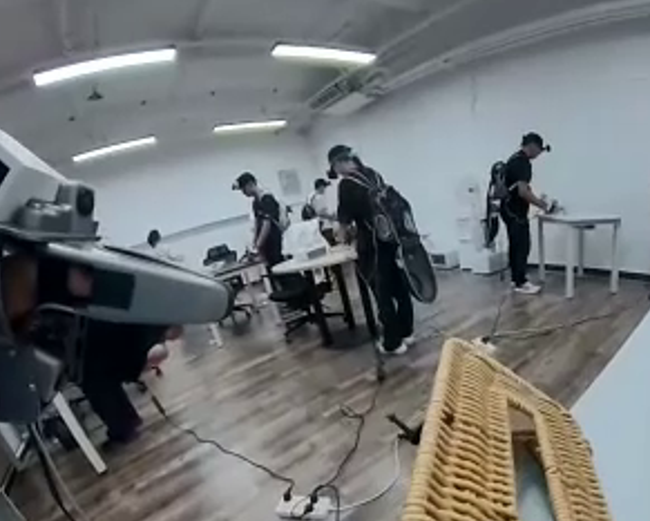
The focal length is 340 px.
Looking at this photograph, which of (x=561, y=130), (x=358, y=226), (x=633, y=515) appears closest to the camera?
(x=633, y=515)

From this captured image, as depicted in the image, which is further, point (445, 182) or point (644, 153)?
point (445, 182)

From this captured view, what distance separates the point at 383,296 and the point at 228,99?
5.048 metres

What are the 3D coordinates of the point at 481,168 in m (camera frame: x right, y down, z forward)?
(1.924, -1.275, 4.173)

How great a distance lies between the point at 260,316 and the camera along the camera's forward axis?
470.1 centimetres

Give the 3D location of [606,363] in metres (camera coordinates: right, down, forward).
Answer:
(1.632, 0.524, 1.468)

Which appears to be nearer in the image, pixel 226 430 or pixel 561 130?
pixel 226 430

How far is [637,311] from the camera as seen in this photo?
77.27 inches

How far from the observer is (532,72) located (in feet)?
11.136

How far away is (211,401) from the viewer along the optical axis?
2473 millimetres

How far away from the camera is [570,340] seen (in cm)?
185.0

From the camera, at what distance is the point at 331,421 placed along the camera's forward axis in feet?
5.846

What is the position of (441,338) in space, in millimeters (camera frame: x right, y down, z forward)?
(884, 585, 2471)

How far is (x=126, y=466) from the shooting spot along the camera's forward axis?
1.915m

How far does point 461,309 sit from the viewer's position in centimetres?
297.5

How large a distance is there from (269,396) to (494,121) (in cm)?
397.1

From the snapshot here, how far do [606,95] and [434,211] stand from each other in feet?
8.937

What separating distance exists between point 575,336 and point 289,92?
591.0 centimetres

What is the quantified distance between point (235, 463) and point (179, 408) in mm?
1088

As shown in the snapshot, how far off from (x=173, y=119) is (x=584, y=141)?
5943mm

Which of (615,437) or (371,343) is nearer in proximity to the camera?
(615,437)

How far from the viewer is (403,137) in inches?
208.24

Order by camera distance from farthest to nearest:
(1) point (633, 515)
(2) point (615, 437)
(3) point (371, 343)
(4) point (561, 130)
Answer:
(4) point (561, 130)
(3) point (371, 343)
(2) point (615, 437)
(1) point (633, 515)
